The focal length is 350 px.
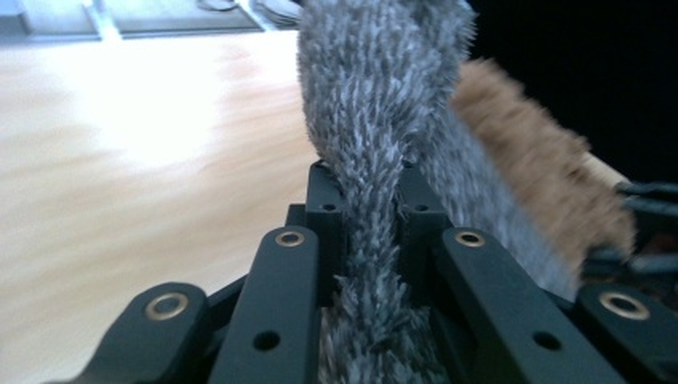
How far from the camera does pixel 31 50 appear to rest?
1.073 feet

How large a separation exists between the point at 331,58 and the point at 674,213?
0.256 metres

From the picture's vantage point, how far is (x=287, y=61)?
1.430ft

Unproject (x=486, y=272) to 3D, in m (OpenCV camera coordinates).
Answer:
(0.028, 0.015, 0.065)

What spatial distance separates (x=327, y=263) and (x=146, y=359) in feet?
0.149

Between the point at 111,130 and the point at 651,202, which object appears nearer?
the point at 651,202

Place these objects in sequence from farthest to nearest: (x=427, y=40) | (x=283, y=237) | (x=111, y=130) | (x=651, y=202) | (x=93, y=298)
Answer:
(x=111, y=130) → (x=651, y=202) → (x=93, y=298) → (x=427, y=40) → (x=283, y=237)

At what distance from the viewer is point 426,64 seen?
10.6 centimetres

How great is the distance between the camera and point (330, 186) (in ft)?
0.316

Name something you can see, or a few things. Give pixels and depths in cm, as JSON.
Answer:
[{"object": "grey knitted garment", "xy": [363, 151], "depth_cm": 9.5}]

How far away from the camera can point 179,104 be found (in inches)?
12.91

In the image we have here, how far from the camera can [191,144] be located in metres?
0.296

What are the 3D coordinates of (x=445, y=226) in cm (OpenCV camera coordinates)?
(2.7, 0.9, 8.5)

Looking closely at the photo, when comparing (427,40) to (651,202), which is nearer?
(427,40)

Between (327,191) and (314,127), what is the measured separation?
0.021 meters

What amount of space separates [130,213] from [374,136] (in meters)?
0.211

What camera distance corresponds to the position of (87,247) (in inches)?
8.44

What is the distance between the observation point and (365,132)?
0.317ft
